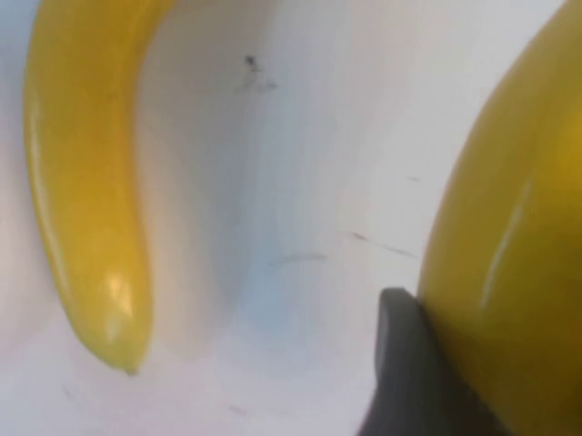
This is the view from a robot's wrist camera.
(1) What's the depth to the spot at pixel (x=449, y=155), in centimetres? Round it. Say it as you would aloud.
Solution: twenty centimetres
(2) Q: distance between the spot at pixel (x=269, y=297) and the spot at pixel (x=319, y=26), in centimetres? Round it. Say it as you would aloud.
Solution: ten centimetres
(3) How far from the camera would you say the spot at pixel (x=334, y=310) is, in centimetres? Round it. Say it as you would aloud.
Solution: twenty-two centimetres
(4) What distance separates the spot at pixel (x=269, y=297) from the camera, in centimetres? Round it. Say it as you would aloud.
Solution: twenty-two centimetres
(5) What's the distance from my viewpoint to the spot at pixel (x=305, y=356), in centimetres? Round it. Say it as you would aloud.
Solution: twenty-two centimetres
